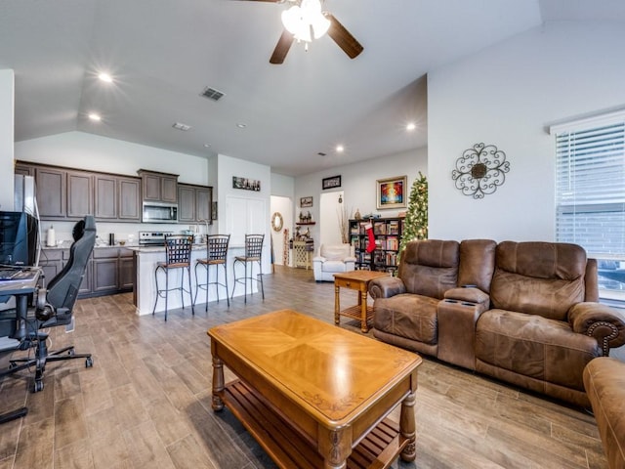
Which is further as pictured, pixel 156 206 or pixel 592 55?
pixel 156 206

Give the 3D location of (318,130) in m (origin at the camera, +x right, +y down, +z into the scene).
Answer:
(0.12, -1.99, 4.89)

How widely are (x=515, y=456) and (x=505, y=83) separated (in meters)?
3.32

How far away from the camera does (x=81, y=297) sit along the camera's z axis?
440 centimetres

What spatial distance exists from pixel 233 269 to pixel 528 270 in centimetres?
410

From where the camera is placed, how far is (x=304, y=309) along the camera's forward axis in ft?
12.9

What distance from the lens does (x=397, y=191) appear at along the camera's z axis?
20.5 ft

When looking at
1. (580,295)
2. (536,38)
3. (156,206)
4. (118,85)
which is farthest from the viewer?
(156,206)

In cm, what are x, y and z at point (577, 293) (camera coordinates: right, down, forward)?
(216, 48, 209)

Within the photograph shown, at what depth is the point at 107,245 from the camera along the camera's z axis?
484cm

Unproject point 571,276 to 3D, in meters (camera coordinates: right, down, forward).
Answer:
(2.19, 0.35, 2.16)

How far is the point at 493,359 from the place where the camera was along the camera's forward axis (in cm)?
198

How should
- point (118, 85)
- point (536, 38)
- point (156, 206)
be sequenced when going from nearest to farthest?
point (536, 38), point (118, 85), point (156, 206)

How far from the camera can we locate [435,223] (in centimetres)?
327

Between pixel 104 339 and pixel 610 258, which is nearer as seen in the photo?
pixel 610 258

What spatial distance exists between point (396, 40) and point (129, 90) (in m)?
3.44

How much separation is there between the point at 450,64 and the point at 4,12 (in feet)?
13.6

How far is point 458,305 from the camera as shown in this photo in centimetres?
221

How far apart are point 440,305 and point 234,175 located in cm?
572

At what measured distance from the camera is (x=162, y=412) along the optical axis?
5.56ft

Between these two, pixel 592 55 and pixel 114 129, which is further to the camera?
pixel 114 129

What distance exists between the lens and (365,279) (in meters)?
3.04

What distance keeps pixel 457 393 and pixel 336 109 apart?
3.90 meters
